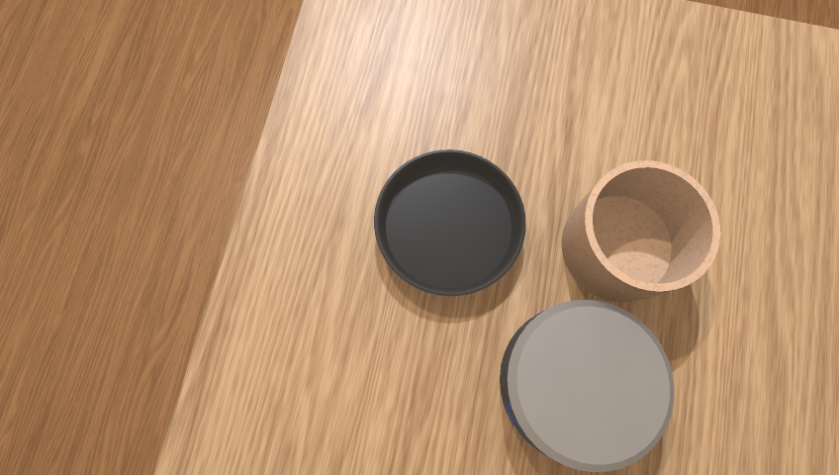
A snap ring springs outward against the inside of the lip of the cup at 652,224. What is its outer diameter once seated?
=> 61 millimeters.
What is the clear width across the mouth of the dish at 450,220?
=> 84 millimeters.
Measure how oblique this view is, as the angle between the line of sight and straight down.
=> 14°.
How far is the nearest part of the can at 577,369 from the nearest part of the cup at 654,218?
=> 8 millimeters.
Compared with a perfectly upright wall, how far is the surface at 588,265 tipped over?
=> 1°.
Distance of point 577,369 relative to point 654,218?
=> 111 millimeters.
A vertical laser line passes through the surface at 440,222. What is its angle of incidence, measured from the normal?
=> 0°.
